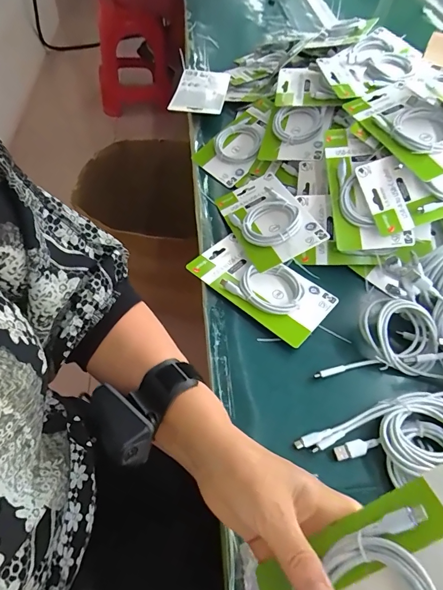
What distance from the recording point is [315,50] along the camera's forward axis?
702mm

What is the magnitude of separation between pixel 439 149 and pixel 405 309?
0.21 m

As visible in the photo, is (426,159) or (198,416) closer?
(198,416)

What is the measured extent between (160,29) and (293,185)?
6.097ft

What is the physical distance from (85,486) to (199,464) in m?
0.20

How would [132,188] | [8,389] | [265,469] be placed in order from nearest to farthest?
[8,389]
[265,469]
[132,188]

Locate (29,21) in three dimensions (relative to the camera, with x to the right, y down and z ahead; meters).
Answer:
(-1.139, -1.619, 2.178)

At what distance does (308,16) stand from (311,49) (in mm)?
502

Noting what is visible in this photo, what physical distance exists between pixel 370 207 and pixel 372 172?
0.04 m

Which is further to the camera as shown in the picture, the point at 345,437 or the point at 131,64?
the point at 131,64

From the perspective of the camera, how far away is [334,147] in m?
0.52

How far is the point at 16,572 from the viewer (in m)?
0.25

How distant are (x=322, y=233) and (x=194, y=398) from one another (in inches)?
10.88

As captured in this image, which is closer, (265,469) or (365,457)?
(265,469)

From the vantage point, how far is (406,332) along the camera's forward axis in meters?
0.44

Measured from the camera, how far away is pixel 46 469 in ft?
0.96

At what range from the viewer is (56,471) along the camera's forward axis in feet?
0.97

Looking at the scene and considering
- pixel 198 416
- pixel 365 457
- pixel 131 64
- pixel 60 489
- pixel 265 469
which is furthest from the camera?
pixel 131 64

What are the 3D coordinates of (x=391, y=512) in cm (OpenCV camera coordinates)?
(10.7, 13.7, 23.1)

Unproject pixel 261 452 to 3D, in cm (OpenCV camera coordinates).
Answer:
(2.9, 11.5, 26.9)

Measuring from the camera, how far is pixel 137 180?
4.176ft

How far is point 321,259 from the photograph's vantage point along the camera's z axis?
516 mm

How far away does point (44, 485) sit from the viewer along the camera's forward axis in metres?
0.28
